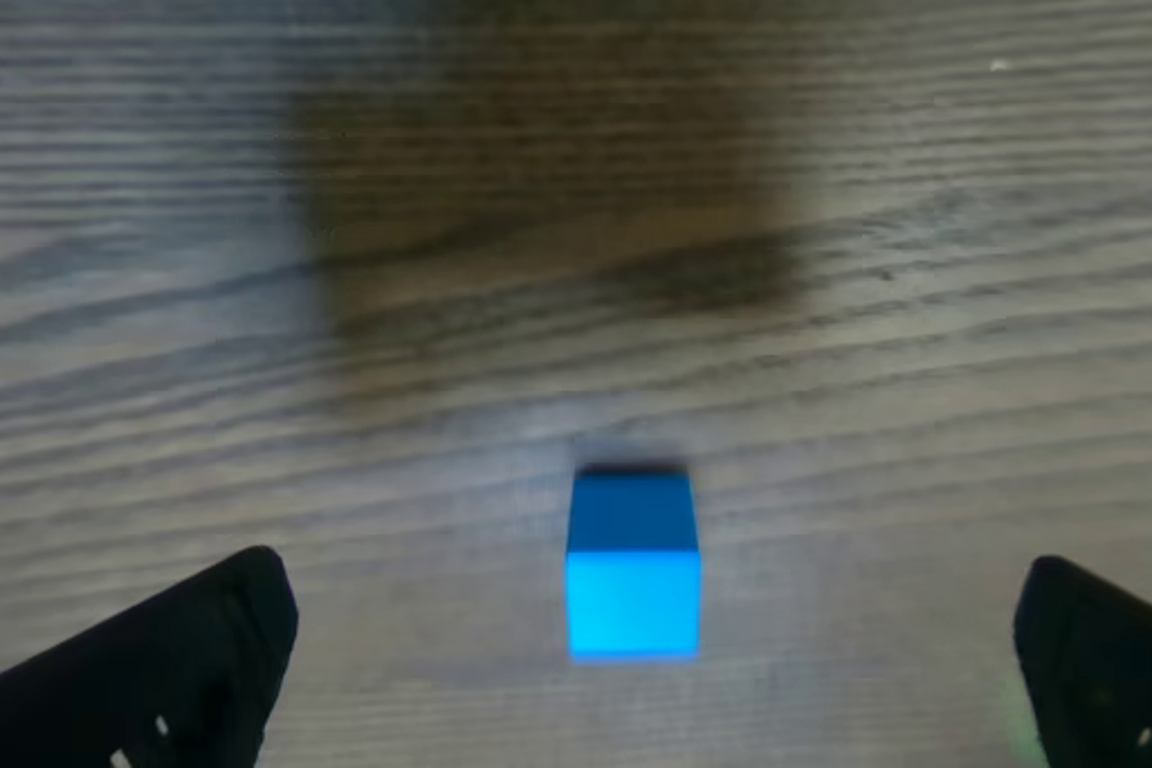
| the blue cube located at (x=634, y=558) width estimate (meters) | 0.025 |
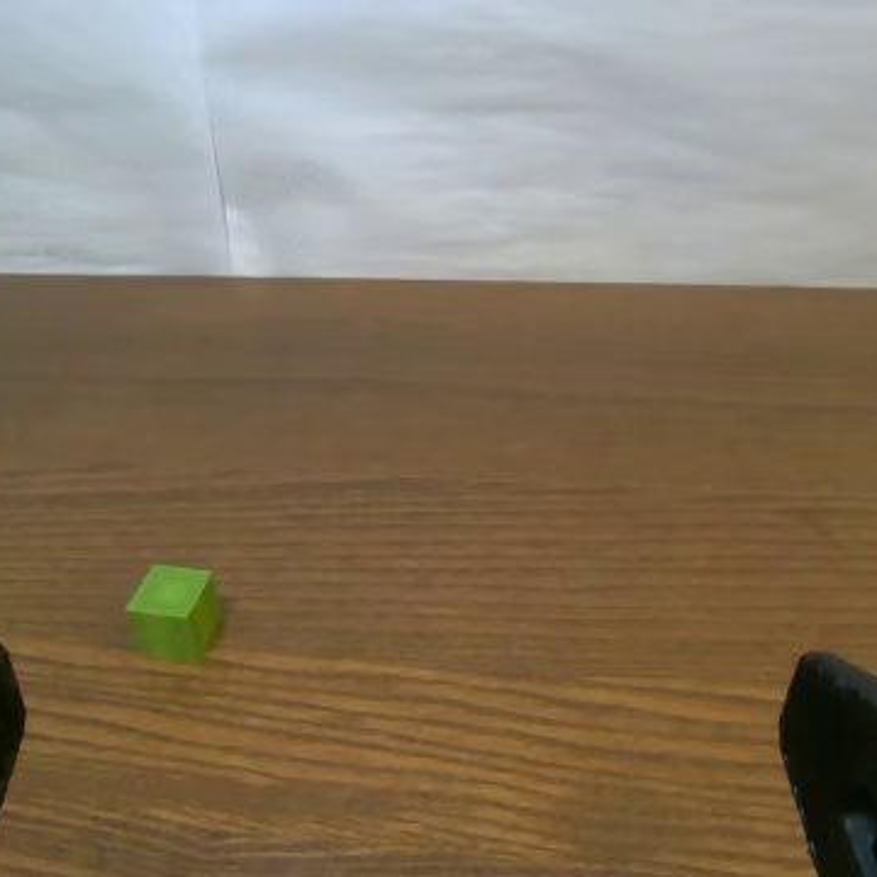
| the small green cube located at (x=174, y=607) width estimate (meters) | 0.035 |
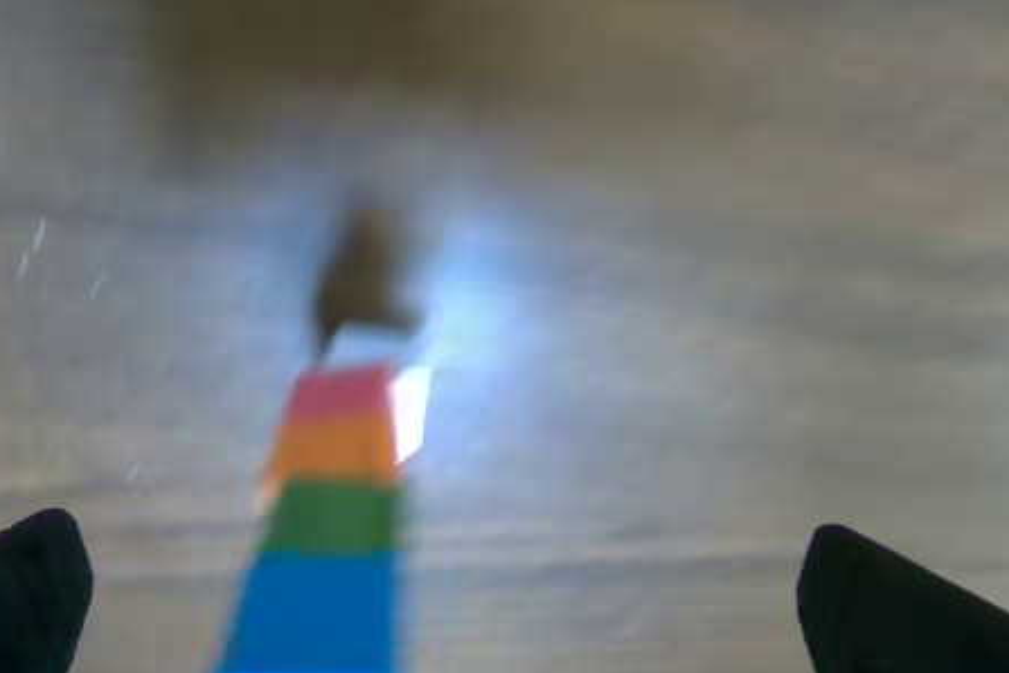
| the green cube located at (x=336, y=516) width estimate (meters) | 0.024 |
